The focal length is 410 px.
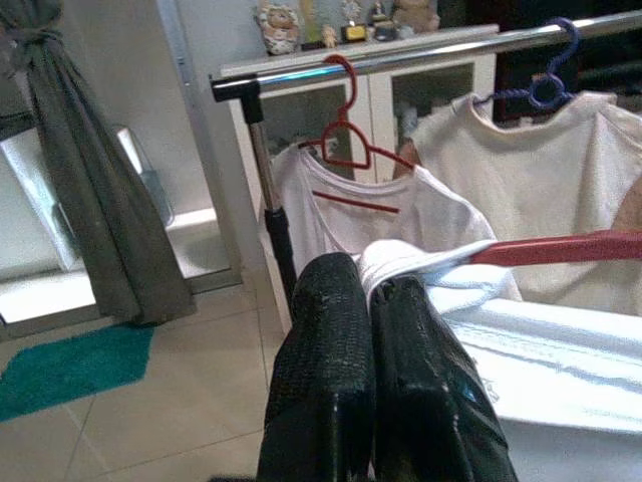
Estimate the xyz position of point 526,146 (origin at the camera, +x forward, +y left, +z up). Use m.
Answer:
(0.584, -0.283, 0.136)

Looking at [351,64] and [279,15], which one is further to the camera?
[279,15]

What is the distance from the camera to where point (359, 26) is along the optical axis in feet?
3.865

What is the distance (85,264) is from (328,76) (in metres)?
1.183

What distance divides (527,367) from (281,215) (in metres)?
0.446

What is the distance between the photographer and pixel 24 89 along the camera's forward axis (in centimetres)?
107.5

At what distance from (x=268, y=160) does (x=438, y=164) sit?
29.5cm

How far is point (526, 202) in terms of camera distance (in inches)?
24.53

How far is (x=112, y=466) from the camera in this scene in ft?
3.462

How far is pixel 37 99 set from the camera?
107.3cm

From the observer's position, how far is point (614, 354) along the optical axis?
10.0 centimetres

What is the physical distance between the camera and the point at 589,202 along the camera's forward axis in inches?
22.53

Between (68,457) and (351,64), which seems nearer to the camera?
(351,64)

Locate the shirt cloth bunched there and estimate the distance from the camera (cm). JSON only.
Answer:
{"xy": [400, 263], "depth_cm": 8.7}

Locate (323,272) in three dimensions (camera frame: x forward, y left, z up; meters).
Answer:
(0.080, 0.001, -0.006)

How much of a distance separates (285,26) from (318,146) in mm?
790

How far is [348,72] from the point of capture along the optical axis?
477 millimetres

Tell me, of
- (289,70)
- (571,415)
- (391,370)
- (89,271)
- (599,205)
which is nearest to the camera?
(391,370)
